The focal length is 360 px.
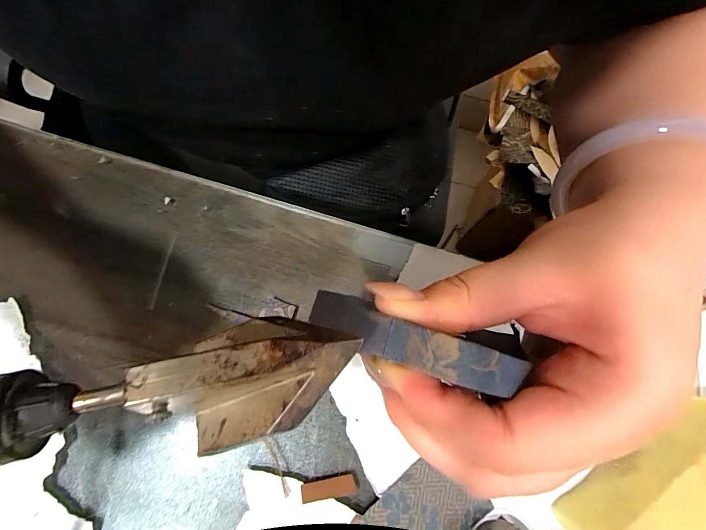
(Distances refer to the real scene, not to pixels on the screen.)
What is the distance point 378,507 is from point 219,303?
15.6 cm

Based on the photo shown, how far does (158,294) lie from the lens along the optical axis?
0.811 feet

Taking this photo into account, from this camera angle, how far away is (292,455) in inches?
8.69

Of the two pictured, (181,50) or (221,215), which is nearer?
(181,50)

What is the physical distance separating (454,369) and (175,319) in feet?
0.661

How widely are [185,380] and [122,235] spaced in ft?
0.706

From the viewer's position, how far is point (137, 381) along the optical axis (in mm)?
90

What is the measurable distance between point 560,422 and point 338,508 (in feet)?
0.515

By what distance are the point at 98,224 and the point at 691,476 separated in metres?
0.382

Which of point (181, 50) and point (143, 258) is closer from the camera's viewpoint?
point (181, 50)

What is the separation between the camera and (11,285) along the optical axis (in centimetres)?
24.3

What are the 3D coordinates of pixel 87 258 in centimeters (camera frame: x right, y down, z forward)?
(-18.6, -0.5, 25.4)

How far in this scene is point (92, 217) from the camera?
0.262 m

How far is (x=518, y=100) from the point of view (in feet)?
2.278

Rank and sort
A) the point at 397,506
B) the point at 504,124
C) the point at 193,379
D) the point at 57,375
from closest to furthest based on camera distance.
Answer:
the point at 193,379 → the point at 397,506 → the point at 57,375 → the point at 504,124

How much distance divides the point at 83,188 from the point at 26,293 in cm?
8.2

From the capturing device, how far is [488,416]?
10.5 cm

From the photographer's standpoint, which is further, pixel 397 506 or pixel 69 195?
pixel 69 195

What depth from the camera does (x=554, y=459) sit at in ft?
0.332

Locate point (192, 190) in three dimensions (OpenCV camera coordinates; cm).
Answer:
(-11.7, -5.5, 26.5)

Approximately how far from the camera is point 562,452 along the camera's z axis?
101 mm

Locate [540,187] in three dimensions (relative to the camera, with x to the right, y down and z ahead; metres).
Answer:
(0.332, -0.137, 0.640)

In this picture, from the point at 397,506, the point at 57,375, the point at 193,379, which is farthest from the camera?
the point at 57,375
